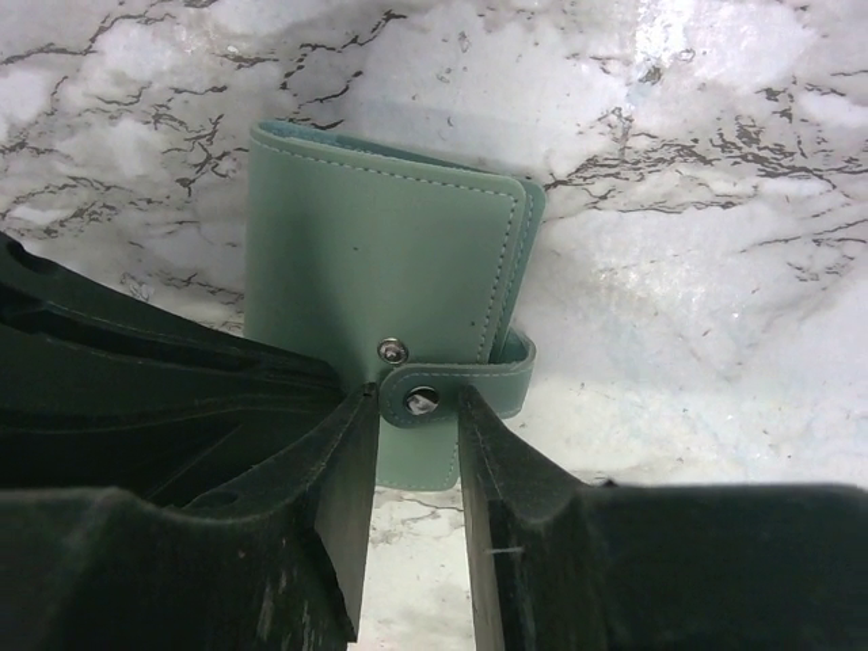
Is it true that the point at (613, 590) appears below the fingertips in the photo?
Yes.
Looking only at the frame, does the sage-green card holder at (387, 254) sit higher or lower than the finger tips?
Higher.
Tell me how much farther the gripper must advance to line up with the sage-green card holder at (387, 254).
1.9cm.
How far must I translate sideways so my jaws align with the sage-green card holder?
Left 0.7cm.
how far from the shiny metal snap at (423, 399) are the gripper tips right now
0.2cm.
